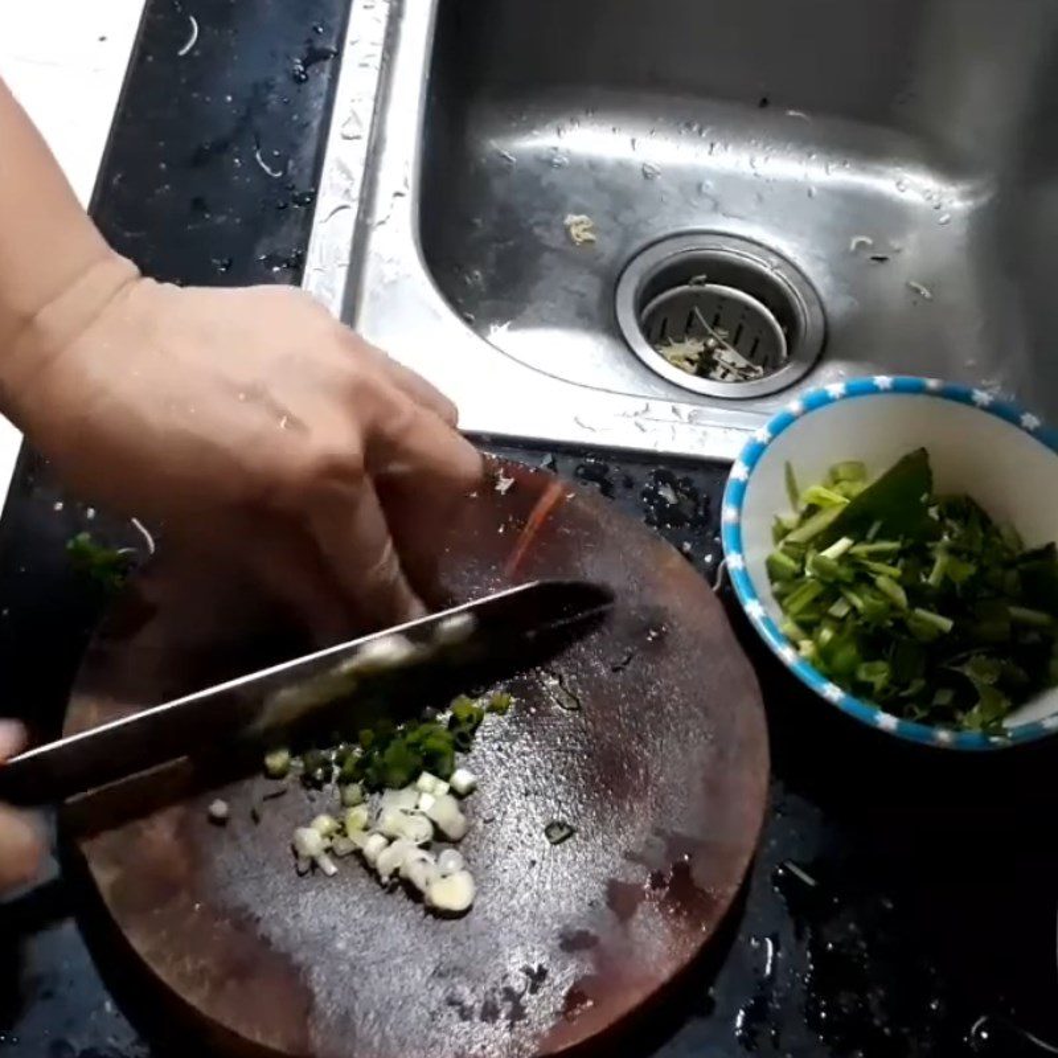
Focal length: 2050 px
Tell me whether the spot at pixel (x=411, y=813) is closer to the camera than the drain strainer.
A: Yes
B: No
A
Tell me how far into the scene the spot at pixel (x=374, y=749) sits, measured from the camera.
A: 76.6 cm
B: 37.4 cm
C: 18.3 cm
A
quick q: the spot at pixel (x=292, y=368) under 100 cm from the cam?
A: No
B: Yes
B
